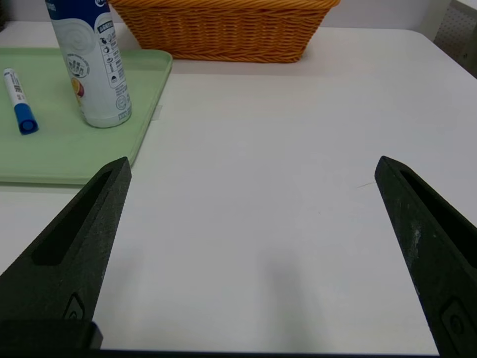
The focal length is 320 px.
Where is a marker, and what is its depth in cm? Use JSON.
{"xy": [19, 99], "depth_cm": 33.5}
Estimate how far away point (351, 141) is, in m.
0.312
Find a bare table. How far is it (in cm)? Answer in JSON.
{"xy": [276, 148], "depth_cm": 30.2}
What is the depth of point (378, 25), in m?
0.560
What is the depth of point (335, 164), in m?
0.286
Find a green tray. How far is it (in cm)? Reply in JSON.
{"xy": [53, 154], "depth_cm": 29.0}
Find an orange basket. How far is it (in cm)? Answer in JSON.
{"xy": [226, 30], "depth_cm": 40.8}
